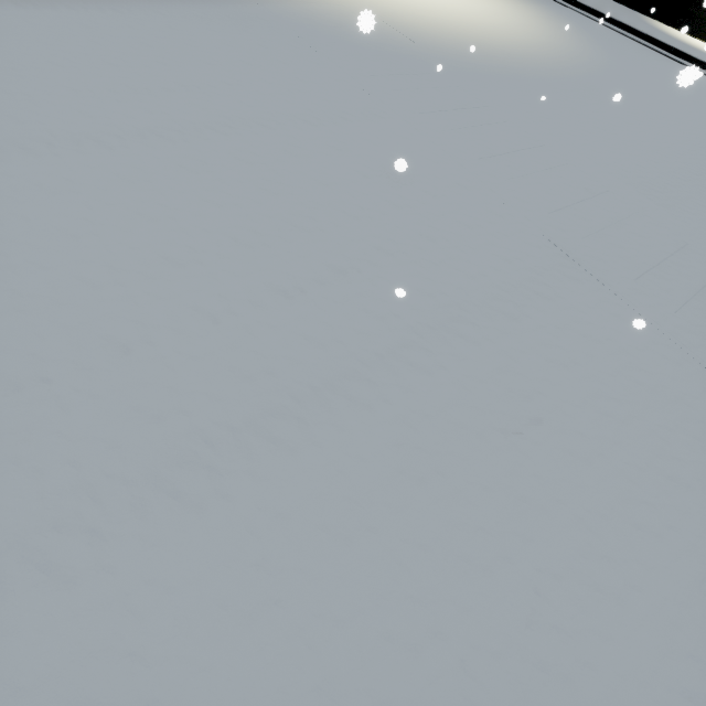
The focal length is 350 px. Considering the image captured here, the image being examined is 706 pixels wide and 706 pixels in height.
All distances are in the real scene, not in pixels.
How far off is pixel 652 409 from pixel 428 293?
2.31 meters

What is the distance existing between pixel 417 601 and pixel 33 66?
692 centimetres

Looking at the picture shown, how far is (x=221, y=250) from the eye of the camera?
326 centimetres

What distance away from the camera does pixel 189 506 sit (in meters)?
2.06

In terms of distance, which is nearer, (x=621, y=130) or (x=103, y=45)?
(x=103, y=45)

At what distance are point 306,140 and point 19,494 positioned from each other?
466 centimetres

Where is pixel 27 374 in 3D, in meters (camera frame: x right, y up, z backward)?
(-2.11, -0.14, -2.29)

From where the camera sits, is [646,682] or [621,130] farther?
[621,130]

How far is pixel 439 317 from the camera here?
11.0 ft

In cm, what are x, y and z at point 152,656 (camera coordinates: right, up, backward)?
(-96, -145, -169)

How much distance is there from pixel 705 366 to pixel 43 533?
5.76 meters

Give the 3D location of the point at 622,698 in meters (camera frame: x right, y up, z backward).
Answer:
(1.52, -1.95, -1.99)

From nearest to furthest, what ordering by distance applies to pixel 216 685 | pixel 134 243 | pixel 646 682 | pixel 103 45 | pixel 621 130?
pixel 216 685, pixel 646 682, pixel 134 243, pixel 103 45, pixel 621 130

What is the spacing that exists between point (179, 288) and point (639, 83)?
14556 millimetres

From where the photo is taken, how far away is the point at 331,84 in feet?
19.2

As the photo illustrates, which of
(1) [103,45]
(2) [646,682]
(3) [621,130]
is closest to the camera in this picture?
(2) [646,682]

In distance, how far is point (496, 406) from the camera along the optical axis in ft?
9.58

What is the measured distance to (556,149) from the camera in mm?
6277

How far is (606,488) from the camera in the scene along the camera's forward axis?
8.84ft

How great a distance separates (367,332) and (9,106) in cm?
461

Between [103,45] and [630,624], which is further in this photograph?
[103,45]

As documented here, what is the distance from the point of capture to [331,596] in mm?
1964

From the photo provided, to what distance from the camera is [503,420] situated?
2.86m
